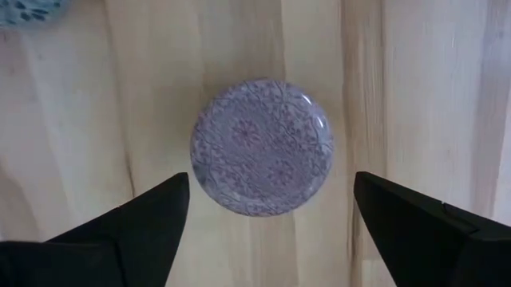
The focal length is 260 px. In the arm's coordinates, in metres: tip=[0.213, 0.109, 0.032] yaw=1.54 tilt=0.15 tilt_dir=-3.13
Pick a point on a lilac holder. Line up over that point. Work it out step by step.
Lilac holder: at (261, 147)
Going straight down, the gripper lands at: (279, 185)
Gap right in the picture ≈ -0.008 m
Gap up in the picture ≈ 0.017 m
Picture right, in the arm's axes = (cos(yaw), sin(yaw)) = (cos(1.54), sin(1.54)) = (0.031, 1.000)
Picture up, in the arm's axes = (-sin(yaw), cos(yaw)) = (-1.000, 0.031)
Move = gap right × picture right + gap up × picture up = -0.008 × (0.031, 1.000) + 0.017 × (-1.000, 0.031) = (-0.017, -0.007) m
Target = tip + move = (0.213, 0.109) + (-0.017, -0.007) = (0.196, 0.102) m
Distance to move = √((-0.017)² + (-0.007)²) = 0.018 m
Lined up to begin with (within 0.02 m)? 0.018 < 0.02, so yes
